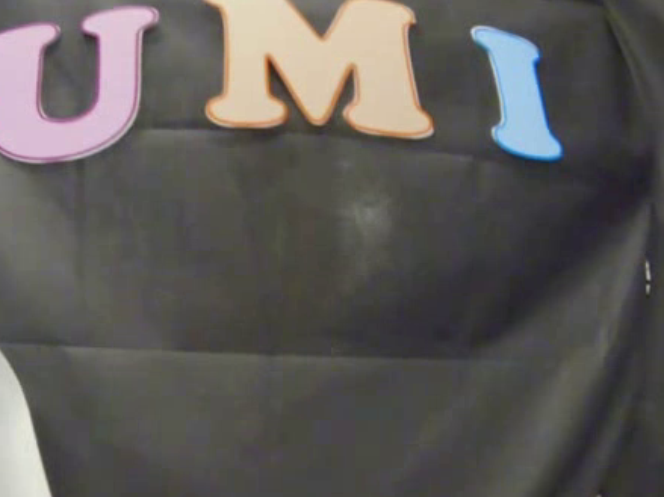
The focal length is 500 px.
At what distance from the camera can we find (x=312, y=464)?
0.701 metres

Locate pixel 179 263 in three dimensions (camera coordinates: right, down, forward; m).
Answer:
(-0.220, 0.022, 0.697)

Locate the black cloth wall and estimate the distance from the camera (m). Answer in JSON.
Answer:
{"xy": [338, 336], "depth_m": 0.738}

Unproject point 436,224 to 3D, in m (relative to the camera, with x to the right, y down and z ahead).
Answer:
(0.164, -0.048, 0.768)

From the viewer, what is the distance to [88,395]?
0.646 m

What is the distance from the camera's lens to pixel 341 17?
73.2 cm

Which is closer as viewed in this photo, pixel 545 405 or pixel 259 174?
pixel 259 174

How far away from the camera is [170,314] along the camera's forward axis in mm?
691

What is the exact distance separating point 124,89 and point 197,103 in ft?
0.377

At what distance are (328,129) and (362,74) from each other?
121 mm

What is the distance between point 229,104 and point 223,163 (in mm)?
103

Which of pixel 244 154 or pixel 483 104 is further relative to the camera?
pixel 483 104

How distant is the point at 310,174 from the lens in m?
0.724

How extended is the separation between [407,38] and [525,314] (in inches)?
22.02

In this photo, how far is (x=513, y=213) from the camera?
80.9 cm

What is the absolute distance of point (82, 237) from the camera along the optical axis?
2.210 ft

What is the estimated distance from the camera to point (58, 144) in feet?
2.166
